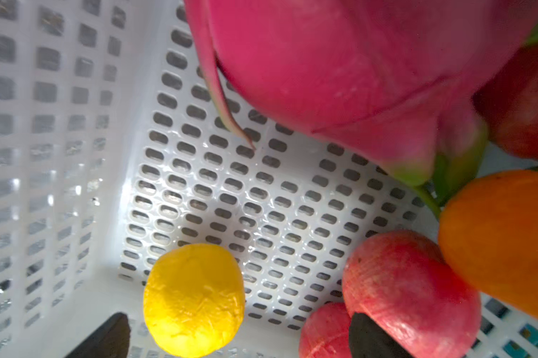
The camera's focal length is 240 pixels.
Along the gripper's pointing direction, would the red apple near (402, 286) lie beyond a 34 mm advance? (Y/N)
N.

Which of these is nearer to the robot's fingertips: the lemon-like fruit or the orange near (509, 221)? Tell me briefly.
I'd say the lemon-like fruit.

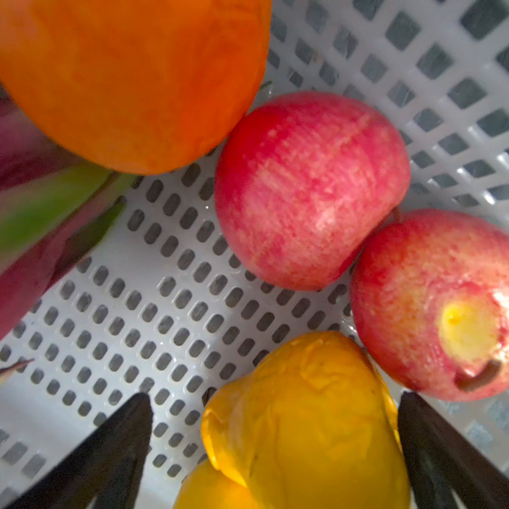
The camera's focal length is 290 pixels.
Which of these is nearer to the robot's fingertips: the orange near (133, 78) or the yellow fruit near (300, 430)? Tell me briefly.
I'd say the yellow fruit.

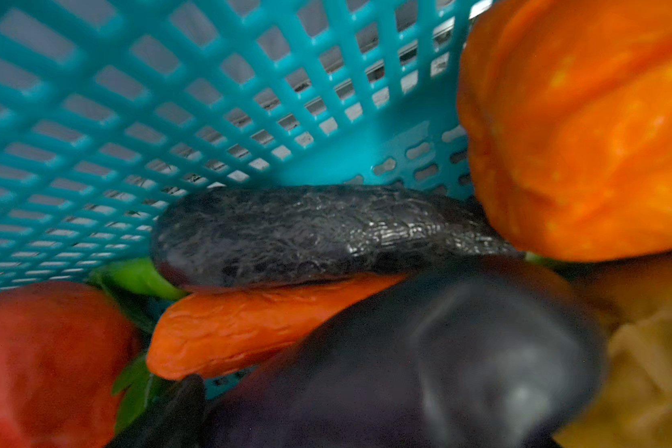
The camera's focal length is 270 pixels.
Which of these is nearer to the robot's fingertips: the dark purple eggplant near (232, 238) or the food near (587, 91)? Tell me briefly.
I'd say the dark purple eggplant.

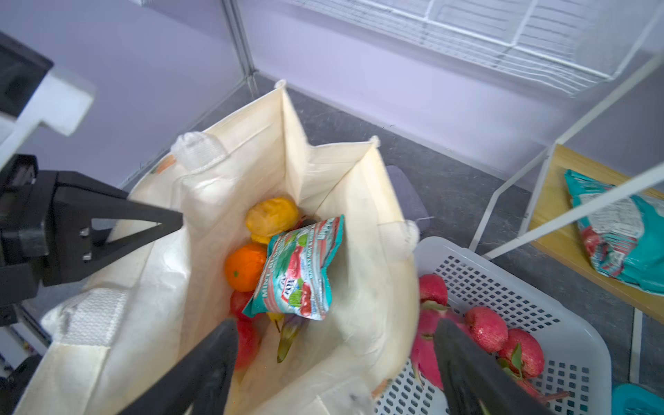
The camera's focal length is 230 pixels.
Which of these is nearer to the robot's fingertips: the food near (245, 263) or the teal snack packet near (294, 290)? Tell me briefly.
I'd say the teal snack packet.

